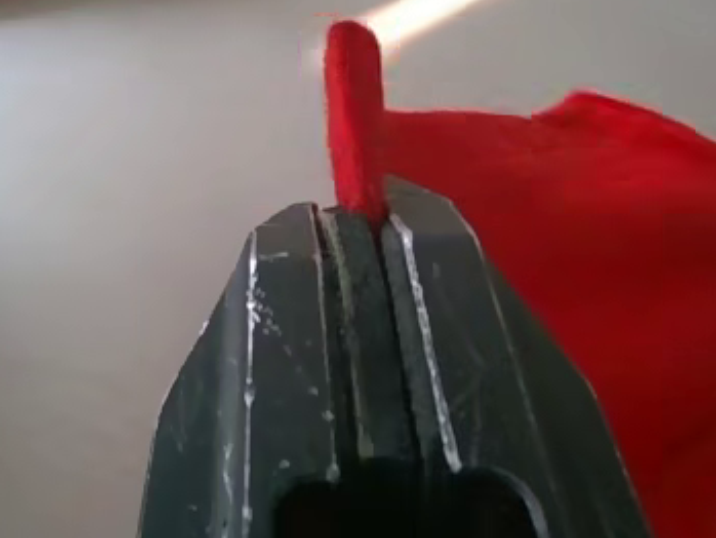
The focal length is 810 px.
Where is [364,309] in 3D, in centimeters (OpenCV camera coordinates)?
(0.0, 0.3, 7.0)

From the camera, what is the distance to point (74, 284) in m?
0.19

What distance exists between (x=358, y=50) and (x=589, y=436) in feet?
0.17

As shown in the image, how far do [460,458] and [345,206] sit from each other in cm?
3.3

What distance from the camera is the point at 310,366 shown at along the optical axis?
0.06m

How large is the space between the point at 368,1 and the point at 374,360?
28.2cm

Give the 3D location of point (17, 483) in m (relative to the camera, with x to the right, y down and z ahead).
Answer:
(-0.065, 0.041, 0.154)

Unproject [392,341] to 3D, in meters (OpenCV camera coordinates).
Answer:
(0.003, 0.006, 0.067)

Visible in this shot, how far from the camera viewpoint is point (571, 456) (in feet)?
0.20

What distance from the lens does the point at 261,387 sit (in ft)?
0.20

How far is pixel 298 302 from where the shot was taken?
0.223 ft

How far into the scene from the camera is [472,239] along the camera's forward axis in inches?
2.93

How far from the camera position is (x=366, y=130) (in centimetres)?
8.8

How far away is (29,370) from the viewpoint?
170mm

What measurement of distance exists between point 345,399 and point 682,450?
0.14 metres

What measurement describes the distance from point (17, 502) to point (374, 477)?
116 mm

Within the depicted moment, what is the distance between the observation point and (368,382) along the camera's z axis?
0.06m
